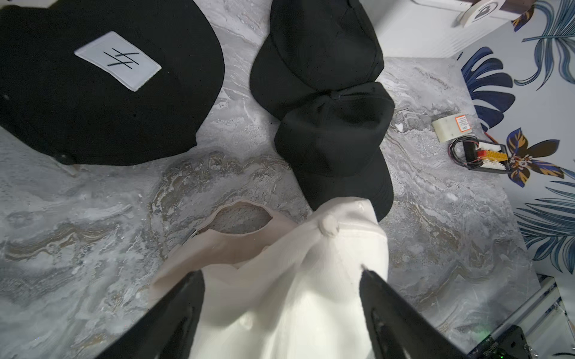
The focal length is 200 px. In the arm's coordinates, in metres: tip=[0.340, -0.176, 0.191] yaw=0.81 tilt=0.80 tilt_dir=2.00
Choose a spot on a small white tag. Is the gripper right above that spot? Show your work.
Small white tag: at (110, 53)
Going straight down, the gripper lands at: (233, 248)
Gap right in the picture ≈ -0.131 m
Gap up in the picture ≈ 0.169 m
Picture right, in the arm's axes = (cos(yaw), sin(yaw)) = (cos(0.81), sin(0.81)) = (0.689, 0.724)
Picture up, in the arm's axes = (-sin(yaw), cos(yaw)) = (-0.724, 0.689)
Move = gap right * picture right + gap up * picture up = -0.131 * (0.689, 0.724) + 0.169 * (-0.724, 0.689) = (-0.213, 0.022) m
Target = tip + move = (0.340, -0.176) + (-0.213, 0.022) = (0.127, -0.154) m
Distance to move = sqrt((-0.213)^2 + 0.022^2) = 0.214 m
Lined up (within 0.02 m)? 0.214 >= 0.02, so no
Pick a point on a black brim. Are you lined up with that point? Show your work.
Black brim: at (368, 185)
Going straight down, the gripper lands at: (233, 248)
Gap right in the picture ≈ 0.209 m
Gap up in the picture ≈ 0.086 m
Picture right, in the arm's axes = (cos(yaw), sin(yaw)) = (cos(0.81), sin(0.81)) = (0.689, 0.724)
Picture up, in the arm's axes = (-sin(yaw), cos(yaw)) = (-0.724, 0.689)
Move = gap right * picture right + gap up * picture up = 0.209 * (0.689, 0.724) + 0.086 * (-0.724, 0.689) = (0.082, 0.211) m
Target = tip + move = (0.340, -0.176) + (0.082, 0.211) = (0.422, 0.035) m
Distance to move = sqrt(0.082^2 + 0.211^2) = 0.226 m
Lined up (within 0.02 m)? 0.226 >= 0.02, so no
